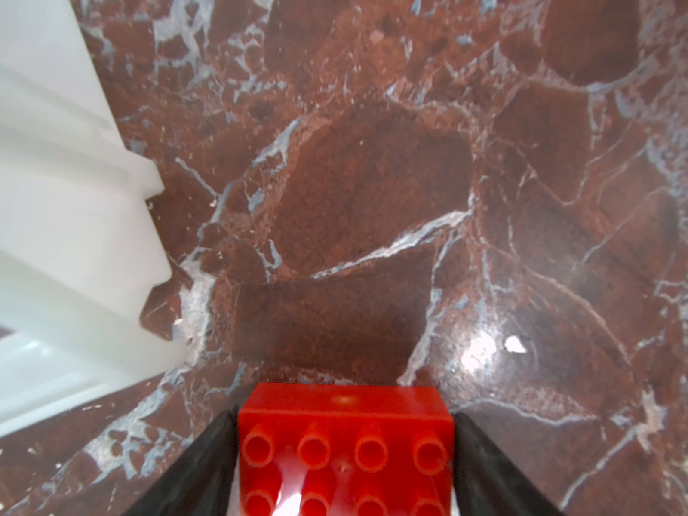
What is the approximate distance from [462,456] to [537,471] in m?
0.047

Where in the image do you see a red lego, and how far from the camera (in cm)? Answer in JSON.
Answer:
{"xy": [344, 450], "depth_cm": 8.4}

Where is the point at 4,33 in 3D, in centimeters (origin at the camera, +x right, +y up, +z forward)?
(-12.0, 7.4, 10.1)

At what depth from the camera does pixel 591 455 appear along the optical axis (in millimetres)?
101

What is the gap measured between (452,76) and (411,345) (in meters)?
0.088

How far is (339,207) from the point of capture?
10.2cm

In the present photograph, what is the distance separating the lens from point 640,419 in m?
0.100

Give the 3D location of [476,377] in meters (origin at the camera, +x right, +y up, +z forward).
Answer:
(0.046, -0.039, 0.102)

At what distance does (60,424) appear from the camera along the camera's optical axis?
0.109 m

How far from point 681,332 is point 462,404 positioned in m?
0.076

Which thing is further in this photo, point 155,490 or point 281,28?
point 281,28

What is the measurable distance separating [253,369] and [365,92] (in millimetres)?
100

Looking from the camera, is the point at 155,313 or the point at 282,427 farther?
the point at 155,313

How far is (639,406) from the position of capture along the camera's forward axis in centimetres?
10.0

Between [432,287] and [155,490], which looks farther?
[432,287]

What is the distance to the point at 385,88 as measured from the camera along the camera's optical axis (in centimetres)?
10.0

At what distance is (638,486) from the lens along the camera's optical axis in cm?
10.1

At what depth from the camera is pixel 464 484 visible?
0.080 m
